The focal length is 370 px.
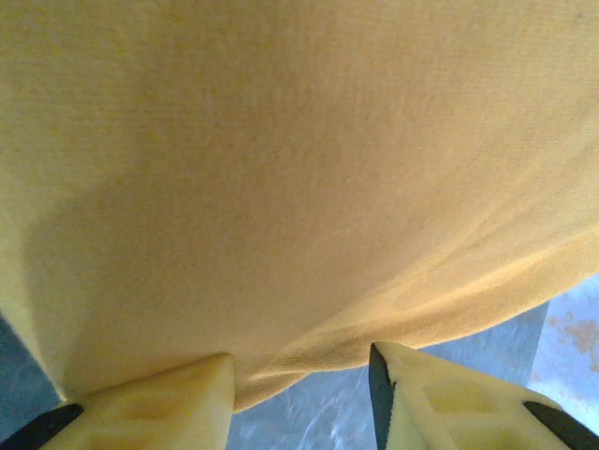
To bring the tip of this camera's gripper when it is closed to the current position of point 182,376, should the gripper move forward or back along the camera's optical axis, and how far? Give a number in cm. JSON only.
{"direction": "back", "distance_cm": 1.8}

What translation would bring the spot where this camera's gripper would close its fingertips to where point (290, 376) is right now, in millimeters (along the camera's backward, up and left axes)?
(-10, -8, 2)

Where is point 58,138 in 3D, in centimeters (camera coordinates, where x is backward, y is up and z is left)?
(-4.6, 1.1, 3.0)

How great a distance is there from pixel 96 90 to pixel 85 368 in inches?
1.94

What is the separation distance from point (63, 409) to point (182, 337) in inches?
0.90

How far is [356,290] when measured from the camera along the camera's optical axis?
94 millimetres

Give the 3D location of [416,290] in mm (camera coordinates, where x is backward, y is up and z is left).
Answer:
(-110, -19, -36)

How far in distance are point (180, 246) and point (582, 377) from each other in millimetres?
373

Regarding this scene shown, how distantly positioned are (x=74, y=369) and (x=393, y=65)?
7.7 centimetres

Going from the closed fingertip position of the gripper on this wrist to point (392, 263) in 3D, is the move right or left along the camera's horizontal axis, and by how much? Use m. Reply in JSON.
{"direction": "right", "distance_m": 0.024}

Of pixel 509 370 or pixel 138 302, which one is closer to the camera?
pixel 138 302

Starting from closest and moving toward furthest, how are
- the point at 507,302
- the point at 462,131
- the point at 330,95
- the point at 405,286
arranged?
the point at 330,95 → the point at 462,131 → the point at 405,286 → the point at 507,302

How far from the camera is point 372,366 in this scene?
8.8 centimetres

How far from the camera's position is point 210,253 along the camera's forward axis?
65 mm

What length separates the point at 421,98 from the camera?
69mm

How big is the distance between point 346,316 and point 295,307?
0.021 meters

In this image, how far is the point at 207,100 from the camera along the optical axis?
0.051m

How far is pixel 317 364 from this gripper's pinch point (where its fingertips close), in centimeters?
1.1

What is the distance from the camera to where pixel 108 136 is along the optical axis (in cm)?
4.9

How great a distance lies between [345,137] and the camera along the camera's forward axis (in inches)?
2.57

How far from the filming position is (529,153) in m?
0.095

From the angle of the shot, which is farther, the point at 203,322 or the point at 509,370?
the point at 509,370

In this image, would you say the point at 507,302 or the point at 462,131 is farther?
the point at 507,302

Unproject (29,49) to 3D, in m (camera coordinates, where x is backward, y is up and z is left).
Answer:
(-0.042, 0.020, 0.030)

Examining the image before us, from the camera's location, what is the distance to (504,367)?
0.261 metres

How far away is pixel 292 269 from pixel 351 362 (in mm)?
47

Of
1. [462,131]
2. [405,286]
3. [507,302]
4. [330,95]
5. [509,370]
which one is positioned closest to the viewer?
[330,95]
